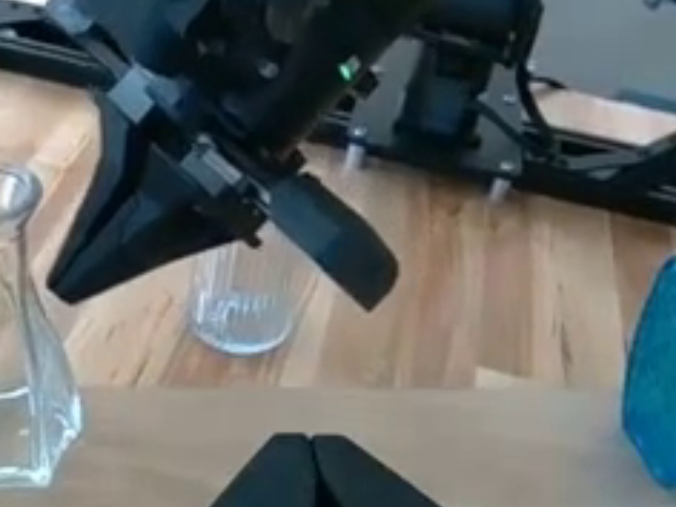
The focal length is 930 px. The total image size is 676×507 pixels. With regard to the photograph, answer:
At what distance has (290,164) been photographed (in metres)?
0.341

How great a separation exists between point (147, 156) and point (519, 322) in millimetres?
305

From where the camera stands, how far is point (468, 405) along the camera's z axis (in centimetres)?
44.9

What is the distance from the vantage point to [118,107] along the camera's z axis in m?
0.352

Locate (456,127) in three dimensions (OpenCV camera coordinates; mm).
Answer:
(84, -90, 695)

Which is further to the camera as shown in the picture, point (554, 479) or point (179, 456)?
point (554, 479)

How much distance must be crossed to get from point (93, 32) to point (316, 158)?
330 mm

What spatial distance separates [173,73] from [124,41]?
0.019m

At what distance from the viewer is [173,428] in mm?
400

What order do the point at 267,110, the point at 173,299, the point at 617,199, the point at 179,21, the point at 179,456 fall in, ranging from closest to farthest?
the point at 179,21, the point at 267,110, the point at 179,456, the point at 173,299, the point at 617,199

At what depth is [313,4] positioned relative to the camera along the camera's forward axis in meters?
0.317

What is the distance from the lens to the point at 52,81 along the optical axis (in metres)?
0.713

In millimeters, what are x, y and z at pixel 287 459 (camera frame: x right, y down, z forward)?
(-5, 22, 96)

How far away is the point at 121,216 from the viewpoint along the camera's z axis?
1.150ft

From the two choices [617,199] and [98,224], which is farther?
[617,199]

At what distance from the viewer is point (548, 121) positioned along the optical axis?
2.575 ft

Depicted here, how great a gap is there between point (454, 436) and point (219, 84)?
20.2 cm

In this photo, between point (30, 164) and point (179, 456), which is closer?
point (179, 456)

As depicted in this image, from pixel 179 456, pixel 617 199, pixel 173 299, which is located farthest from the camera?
pixel 617 199

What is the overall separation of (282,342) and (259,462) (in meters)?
0.431

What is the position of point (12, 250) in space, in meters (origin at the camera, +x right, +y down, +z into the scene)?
(-0.112, -0.001, 0.308)

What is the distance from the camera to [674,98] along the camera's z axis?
2.662 metres

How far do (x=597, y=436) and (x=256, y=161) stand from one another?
0.222m
